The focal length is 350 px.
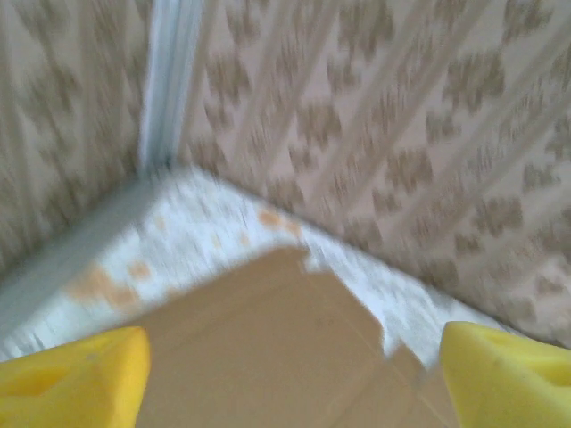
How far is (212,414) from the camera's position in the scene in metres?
0.328

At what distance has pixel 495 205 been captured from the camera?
0.475m

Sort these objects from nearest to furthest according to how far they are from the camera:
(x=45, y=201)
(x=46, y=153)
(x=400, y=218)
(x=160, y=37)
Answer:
(x=46, y=153)
(x=45, y=201)
(x=160, y=37)
(x=400, y=218)

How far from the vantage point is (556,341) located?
57.7cm

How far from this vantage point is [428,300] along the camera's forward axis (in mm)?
548

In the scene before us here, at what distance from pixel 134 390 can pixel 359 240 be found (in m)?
0.515

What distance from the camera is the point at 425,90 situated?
41.8 cm

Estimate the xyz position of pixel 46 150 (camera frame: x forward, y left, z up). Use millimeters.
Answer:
(356, 250, 67)

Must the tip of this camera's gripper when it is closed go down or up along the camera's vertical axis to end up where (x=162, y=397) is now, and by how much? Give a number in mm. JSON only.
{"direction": "down", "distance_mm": 137}

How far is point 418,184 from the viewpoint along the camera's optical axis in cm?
49.0

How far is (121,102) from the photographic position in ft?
1.429

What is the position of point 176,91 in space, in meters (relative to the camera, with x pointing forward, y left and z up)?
(0.497, 0.161, 0.177)

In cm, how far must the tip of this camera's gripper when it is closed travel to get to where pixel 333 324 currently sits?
37.7

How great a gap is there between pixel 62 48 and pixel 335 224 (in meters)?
0.420

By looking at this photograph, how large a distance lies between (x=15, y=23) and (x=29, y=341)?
0.270m

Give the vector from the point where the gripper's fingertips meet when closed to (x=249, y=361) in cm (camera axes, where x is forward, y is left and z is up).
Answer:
(28.3, 4.5, -12.6)

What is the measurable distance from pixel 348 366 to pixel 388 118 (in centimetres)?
31.6

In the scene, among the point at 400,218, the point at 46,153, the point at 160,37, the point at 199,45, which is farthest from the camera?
the point at 400,218

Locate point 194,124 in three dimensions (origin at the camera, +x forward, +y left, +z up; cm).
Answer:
(54.2, 14.6, 14.1)

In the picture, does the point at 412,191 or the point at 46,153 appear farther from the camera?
the point at 412,191

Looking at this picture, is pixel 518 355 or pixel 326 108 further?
pixel 326 108

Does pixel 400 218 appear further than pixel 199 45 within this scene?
Yes

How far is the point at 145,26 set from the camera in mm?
408

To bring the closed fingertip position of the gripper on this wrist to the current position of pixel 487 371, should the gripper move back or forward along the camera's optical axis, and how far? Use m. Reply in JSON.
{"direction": "back", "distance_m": 0.021}

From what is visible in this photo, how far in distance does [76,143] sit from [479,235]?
547 millimetres

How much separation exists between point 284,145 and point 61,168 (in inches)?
11.27

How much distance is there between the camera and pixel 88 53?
346mm
